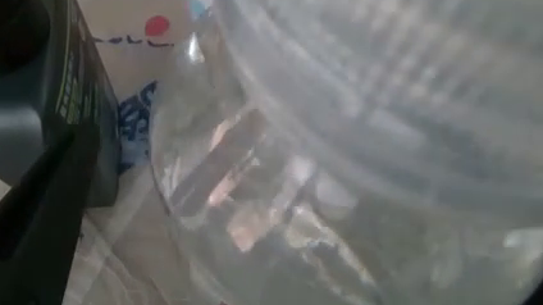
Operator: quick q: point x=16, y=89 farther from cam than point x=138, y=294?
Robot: no
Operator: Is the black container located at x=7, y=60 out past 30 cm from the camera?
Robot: no
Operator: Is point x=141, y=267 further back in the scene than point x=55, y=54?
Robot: yes
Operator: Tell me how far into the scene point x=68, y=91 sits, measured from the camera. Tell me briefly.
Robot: Approximately 12.2 cm.
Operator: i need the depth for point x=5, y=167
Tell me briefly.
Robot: Estimated at 12.3 cm.
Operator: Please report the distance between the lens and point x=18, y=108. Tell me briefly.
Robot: Somewhere near 10.5 cm.
